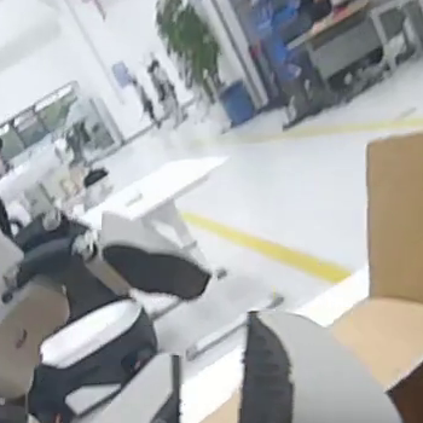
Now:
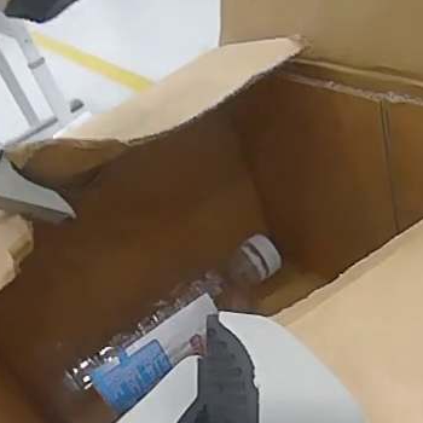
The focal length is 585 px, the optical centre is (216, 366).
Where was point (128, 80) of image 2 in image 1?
[268, 249]
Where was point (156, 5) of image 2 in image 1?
[289, 181]
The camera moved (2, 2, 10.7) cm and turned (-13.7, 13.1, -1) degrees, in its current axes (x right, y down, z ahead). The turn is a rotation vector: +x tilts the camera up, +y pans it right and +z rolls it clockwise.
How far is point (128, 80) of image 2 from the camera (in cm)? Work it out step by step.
In image 1: (268, 249)
Lens distortion: too large to triangulate
Depth by eye ≈ 267.3 cm
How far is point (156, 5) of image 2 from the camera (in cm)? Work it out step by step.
In image 1: (289, 181)
Lens distortion: too large to triangulate
Depth by eye ≈ 334.4 cm
